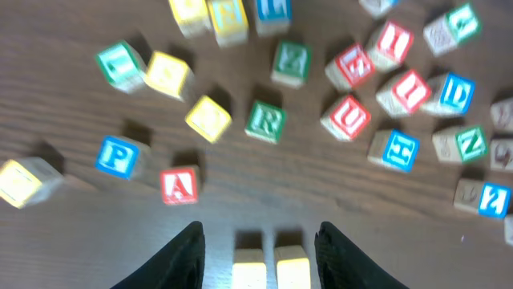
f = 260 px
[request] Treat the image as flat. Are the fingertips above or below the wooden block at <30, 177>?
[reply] Below
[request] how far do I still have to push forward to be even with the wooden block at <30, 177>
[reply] 11.3 cm
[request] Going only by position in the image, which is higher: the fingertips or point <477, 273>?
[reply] The fingertips
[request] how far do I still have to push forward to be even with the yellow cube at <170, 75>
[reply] 15.9 cm
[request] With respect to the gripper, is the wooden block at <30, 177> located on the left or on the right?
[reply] Left
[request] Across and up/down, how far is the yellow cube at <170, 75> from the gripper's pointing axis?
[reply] Left by 7.6 cm / up by 2.6 cm
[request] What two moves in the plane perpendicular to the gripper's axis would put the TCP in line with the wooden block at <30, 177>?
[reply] Left by 19.3 cm / down by 5.0 cm
